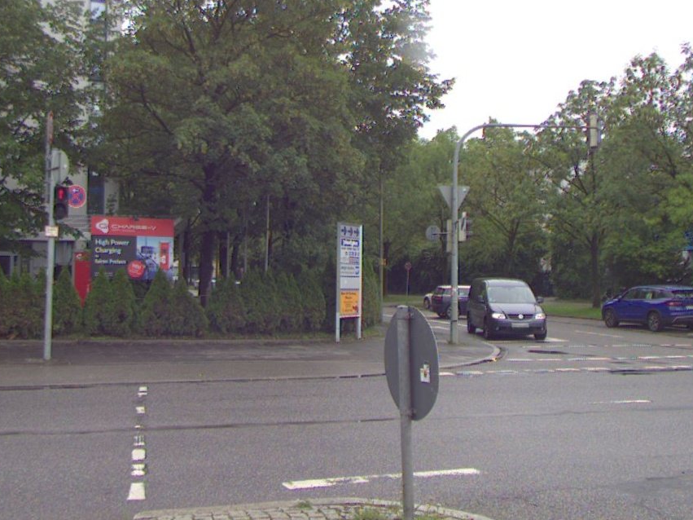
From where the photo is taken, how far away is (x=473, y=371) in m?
14.3

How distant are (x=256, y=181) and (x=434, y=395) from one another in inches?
379

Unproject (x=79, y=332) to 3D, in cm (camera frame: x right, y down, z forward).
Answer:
(-586, 153, 1708)

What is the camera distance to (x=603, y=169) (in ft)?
118

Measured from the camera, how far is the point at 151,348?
15881 millimetres

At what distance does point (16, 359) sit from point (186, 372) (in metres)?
3.19

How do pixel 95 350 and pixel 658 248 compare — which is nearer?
pixel 95 350

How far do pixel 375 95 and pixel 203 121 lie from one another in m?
8.47

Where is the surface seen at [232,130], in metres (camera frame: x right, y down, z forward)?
(-2.37, -2.57, 16.37)

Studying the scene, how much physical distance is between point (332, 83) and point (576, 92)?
88.8ft

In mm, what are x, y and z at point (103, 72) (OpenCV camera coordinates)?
(-4949, -3656, 15890)

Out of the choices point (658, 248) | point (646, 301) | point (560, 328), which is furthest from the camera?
point (658, 248)

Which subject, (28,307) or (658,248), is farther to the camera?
(658,248)

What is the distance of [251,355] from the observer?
15.6m

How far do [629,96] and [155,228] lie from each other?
21.0 metres

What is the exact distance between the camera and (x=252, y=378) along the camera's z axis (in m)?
12.7

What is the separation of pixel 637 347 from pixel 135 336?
11935mm

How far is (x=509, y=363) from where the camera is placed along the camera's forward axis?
616 inches

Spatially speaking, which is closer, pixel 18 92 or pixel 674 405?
pixel 674 405

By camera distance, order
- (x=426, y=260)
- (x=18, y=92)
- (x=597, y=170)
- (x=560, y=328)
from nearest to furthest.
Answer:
(x=18, y=92), (x=560, y=328), (x=597, y=170), (x=426, y=260)

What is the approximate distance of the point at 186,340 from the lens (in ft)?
57.3

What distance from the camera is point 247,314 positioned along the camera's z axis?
1867 centimetres

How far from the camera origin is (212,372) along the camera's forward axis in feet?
43.7
